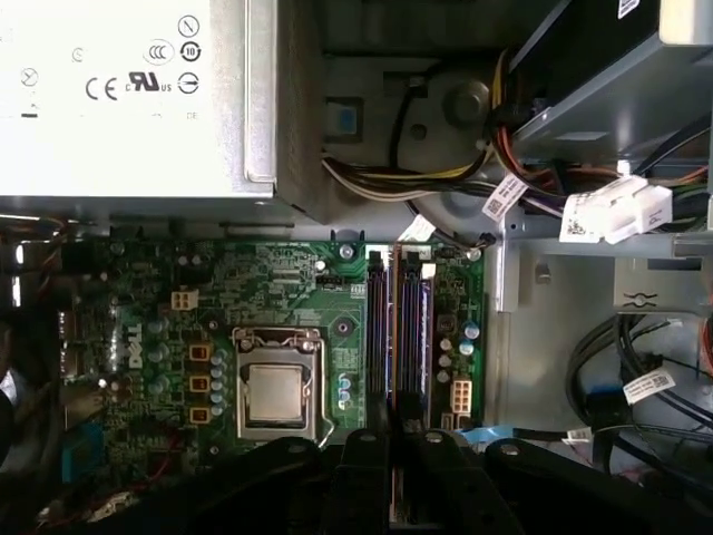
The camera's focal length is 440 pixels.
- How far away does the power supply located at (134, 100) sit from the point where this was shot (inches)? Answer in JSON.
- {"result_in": 4.2}
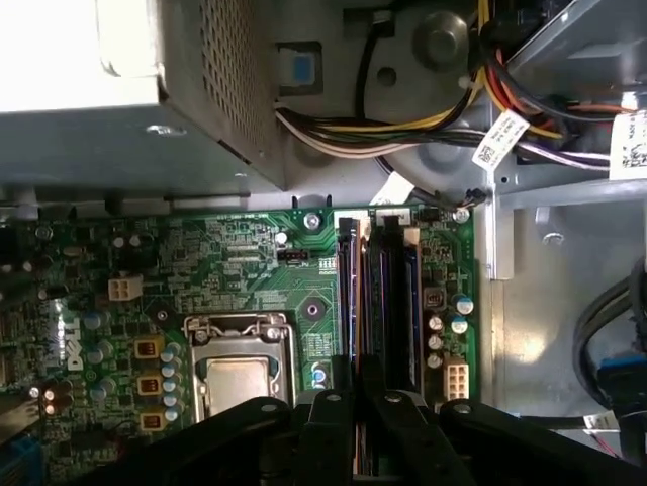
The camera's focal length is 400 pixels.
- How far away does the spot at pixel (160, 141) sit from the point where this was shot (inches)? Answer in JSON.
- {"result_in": 2.9}
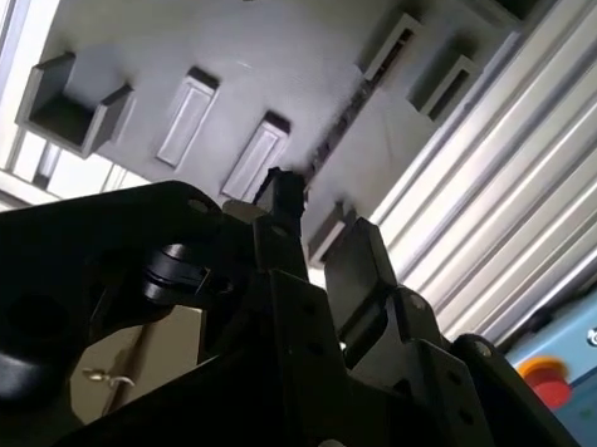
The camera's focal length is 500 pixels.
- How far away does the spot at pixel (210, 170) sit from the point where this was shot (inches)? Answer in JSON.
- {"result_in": 11.8}
